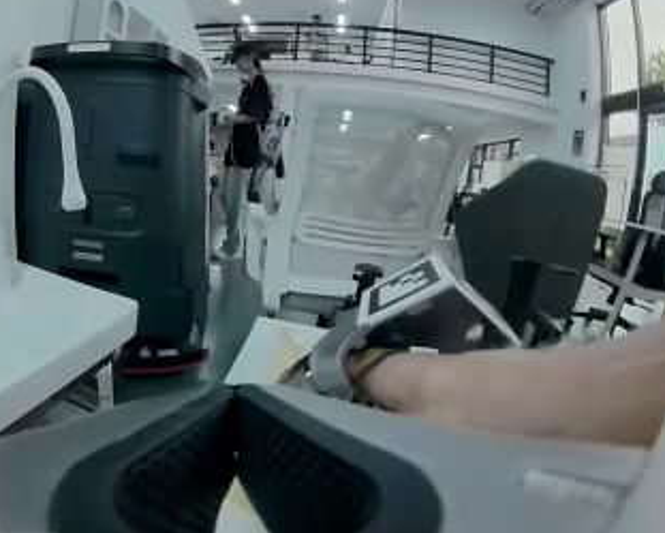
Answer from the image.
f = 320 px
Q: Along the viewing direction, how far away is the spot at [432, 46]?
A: 495.0 centimeters.
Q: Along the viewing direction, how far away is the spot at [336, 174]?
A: 76.7 centimeters.
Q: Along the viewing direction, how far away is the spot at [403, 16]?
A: 485.3 centimeters.
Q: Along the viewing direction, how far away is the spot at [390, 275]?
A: 91.0 centimeters.
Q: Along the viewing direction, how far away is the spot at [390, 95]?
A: 64.7 centimeters.
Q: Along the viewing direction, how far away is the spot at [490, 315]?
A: 21.9 centimeters.
